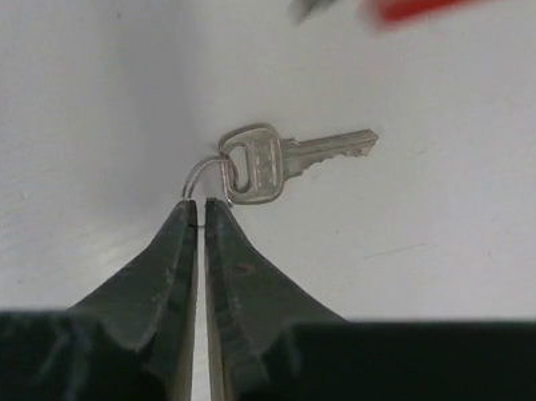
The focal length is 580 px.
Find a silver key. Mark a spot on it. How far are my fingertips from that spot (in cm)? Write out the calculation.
Where the fingertips would meet: at (199, 212), depth ≈ 14.9 cm
Silver key: at (280, 157), depth ≈ 18.4 cm
Ahead = object depth − fingertip depth = 18.4 − 14.9 = 3.5 cm
Right of the fingertips ≈ 2.5 cm
Down from the fingertips ≈ -1.3 cm
Total distance = √(ahead² + right² + down²) = √(3.5² + 2.5² + (-1.3)²) = 4.5 cm
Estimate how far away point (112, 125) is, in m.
0.169
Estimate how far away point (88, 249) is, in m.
0.176
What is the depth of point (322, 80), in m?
0.181
